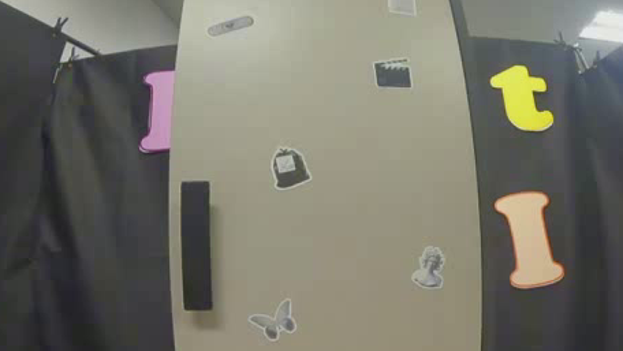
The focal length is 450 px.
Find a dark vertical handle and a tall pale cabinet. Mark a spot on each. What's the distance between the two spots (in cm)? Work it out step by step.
Dark vertical handle: at (196, 245), depth ≈ 45.9 cm
Tall pale cabinet: at (327, 239), depth ≈ 48.5 cm
Offset across the image ≈ 13.9 cm
Depth offset = 48.5 - 45.9 = 2.6 cm
Total distance = √(offset across the image² + depth offset²) = √(13.9² + 2.6²) = 14.1 cm
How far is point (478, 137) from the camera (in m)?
0.48
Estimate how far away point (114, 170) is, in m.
1.13
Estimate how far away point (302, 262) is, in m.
0.48
